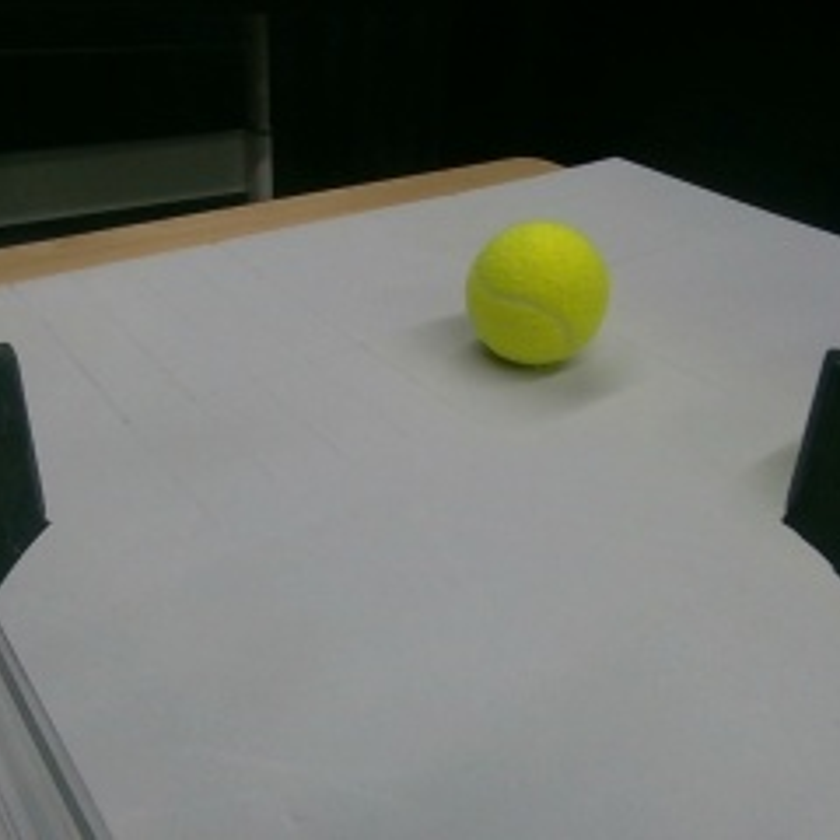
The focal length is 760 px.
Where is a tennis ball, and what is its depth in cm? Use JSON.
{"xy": [540, 274], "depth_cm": 32.9}
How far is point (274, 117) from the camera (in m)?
1.73
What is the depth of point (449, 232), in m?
0.51
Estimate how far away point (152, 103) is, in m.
1.59
